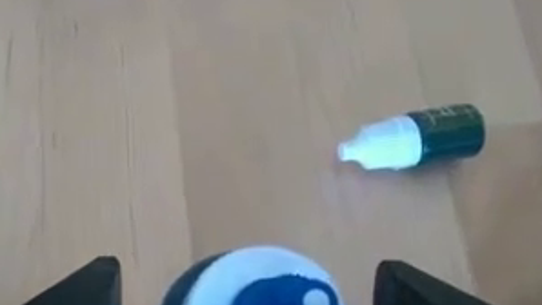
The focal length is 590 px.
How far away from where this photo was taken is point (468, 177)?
0.707 ft

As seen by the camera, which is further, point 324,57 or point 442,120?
point 324,57

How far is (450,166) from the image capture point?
8.50 inches

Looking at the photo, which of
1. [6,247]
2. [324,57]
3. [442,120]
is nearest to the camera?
[6,247]

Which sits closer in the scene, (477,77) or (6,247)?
(6,247)

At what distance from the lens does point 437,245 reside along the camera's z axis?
0.649 ft

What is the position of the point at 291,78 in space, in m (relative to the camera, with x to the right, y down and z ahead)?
(0.007, -0.026, 0.219)

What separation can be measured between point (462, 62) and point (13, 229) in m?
0.175

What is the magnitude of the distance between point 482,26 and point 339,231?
0.362 ft

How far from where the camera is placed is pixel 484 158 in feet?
0.722

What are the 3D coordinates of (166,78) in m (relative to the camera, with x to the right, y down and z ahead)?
(-0.038, -0.026, 0.208)

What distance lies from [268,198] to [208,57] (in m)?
0.059

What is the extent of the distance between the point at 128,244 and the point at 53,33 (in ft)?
0.279

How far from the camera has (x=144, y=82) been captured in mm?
205

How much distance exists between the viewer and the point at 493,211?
0.210 meters

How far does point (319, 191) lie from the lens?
0.200m

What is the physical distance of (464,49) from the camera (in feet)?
0.787

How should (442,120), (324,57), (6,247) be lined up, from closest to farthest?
(6,247)
(442,120)
(324,57)

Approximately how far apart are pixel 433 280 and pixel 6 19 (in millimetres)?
177

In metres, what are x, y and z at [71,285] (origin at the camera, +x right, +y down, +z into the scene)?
(-0.031, 0.021, 0.088)

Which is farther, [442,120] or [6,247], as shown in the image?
[442,120]

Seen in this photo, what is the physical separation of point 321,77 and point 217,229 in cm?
7.3

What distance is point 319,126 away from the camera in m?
0.212
